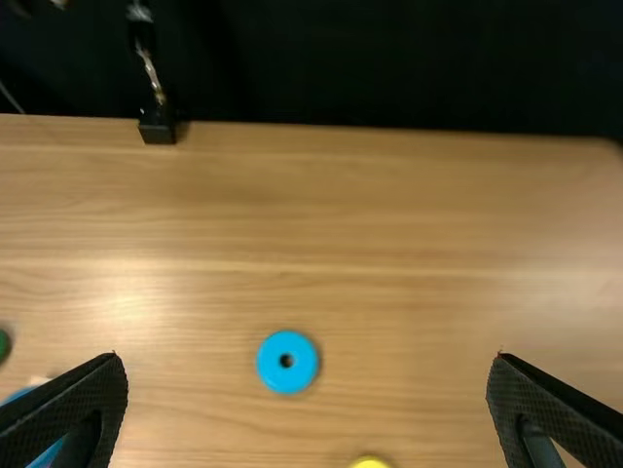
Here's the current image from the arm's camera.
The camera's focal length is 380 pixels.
Q: How much deeper does the spot at pixel (176, 75) sit in the image than the spot at pixel (570, 198), in mm?
A: 119 millimetres
Q: How much deeper does the spot at pixel (253, 81) sit in the image than the spot at pixel (533, 188), in mm?
A: 110 millimetres
Q: The spot at pixel (527, 233) — depth, in mm?
A: 493 millimetres
Q: How much distance separates the camera from the spot at pixel (444, 19), in mm?
A: 526 millimetres
Q: how far is it the spot at pixel (444, 19) to the spot at pixel (253, 81)
[mm]
A: 309 millimetres
Q: How far away from the viewer does the spot at pixel (622, 287) sit, in mm?
A: 461 millimetres
Q: Let me check the distance from the spot at pixel (622, 287) to the spot at pixel (533, 188). [mm]
A: 162 millimetres
